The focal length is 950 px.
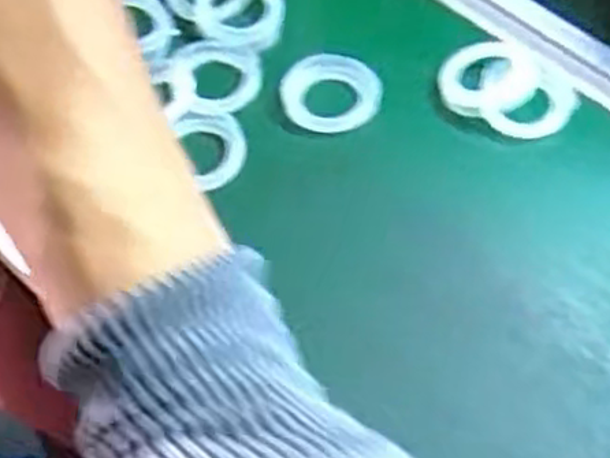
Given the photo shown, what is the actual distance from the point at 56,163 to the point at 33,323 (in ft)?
1.303

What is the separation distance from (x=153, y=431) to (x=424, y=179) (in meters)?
0.402

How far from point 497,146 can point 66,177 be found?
1.383 ft

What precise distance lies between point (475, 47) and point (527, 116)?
0.063m

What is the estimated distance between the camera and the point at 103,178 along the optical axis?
0.700ft

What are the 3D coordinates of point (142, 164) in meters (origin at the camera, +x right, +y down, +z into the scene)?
(-0.037, -0.015, 0.223)

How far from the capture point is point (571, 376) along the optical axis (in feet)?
1.620

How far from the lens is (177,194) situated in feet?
0.750

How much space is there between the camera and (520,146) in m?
0.592

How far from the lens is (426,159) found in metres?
0.585

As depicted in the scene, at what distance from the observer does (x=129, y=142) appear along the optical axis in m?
0.222

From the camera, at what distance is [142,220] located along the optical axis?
0.706 feet

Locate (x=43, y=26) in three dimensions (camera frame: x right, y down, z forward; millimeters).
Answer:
(-59, -45, 220)

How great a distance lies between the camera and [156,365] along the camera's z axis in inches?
7.78

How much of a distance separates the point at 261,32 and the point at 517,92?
17.1 centimetres

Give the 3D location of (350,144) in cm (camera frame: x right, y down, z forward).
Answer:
(2.9, -5.2, 59.4)

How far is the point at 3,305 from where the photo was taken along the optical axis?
586 millimetres
